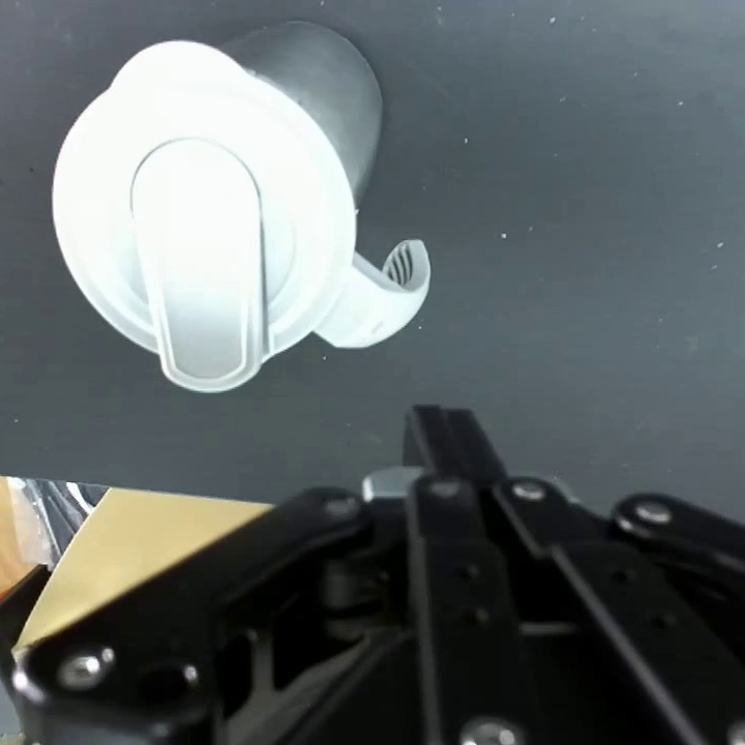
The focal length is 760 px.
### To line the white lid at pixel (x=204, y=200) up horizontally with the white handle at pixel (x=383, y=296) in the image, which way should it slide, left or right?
right

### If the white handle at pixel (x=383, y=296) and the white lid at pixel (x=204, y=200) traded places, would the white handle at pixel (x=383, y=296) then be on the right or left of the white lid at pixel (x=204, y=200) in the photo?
left

